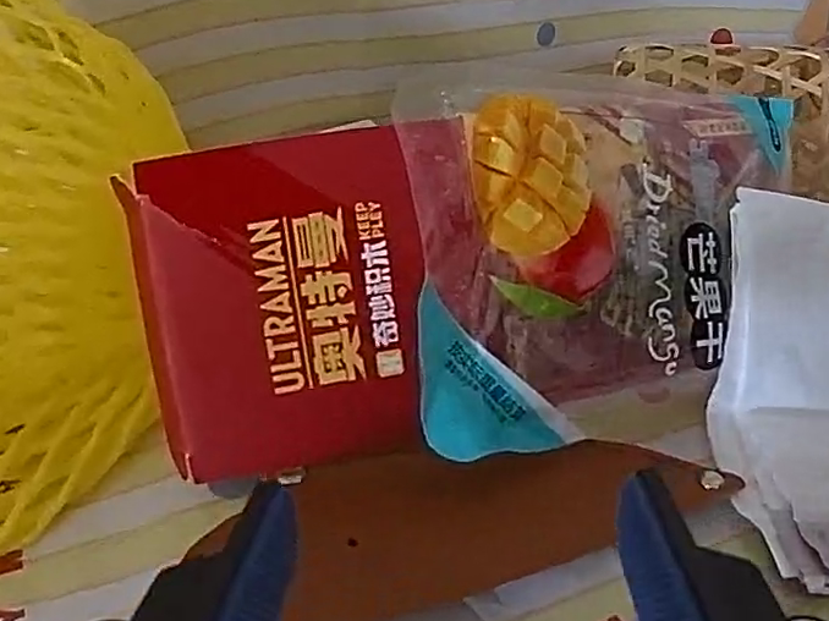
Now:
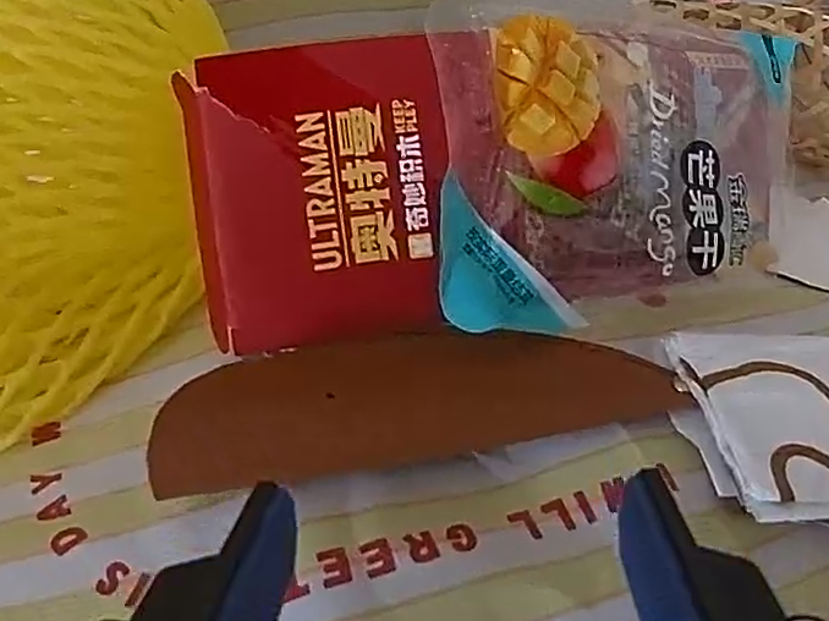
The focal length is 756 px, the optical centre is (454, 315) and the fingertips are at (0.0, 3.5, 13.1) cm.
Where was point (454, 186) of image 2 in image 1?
[431, 295]
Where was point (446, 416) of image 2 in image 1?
[431, 556]
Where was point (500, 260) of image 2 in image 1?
[487, 376]
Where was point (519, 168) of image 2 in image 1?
[504, 272]
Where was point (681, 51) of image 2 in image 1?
[678, 122]
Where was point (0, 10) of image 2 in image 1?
out of view
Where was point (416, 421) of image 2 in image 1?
[393, 568]
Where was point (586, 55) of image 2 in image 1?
[573, 138]
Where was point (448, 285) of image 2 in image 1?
[430, 407]
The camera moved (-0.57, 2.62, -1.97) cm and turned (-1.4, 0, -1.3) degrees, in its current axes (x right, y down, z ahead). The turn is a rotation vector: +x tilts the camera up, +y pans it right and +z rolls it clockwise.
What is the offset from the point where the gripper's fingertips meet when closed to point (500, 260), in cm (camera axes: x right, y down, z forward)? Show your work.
Match in image 1: (487, 376)
Lens distortion: small
With the camera's turn undone = (487, 376) rotated by (1.4, 0, 1.3) degrees = (486, 358)
Parallax in y = 358 − 260 = 98 px
Pixels from centre = 358 − 315 = 43 px
Depth = (focal length × move down − pixels from centre × move ahead) / parallax = (756 × 2.62 − 43 × (-1.97)) / 98 = (1980.72 − (-84.71)) / 98 = 2065.43 / 98 = 21.1 cm
Right of the camera = (x − centre x) × depth / focal length = (500 − 454) × 21.1 / 756 = 1.3 cm
Down from the camera = (y − centre y) × depth / focal length = (260 − 315) × 21.1 / 756 = -1.5 cm
Offset = (right, down, depth) − fingertips = (1.3, -1.5, 21.1) − (0.0, 3.5, 13.1) = (1.3, -5.0, 8.0) cm
Would closing now pinch that exact spot? no
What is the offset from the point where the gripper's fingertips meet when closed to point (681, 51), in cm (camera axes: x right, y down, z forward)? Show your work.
Match in image 1: (678, 122)
Lens distortion: too large to triangulate
Depth by eye ≈ 23.5 cm
Right of the camera ≈ 7.6 cm
Down from the camera ≈ -8.9 cm
Offset = (right, down, depth) − fingertips = (7.6, -8.9, 23.5) − (0.0, 3.5, 13.1) = (7.6, -12.4, 10.4) cm
Would closing now pinch that exact spot? no
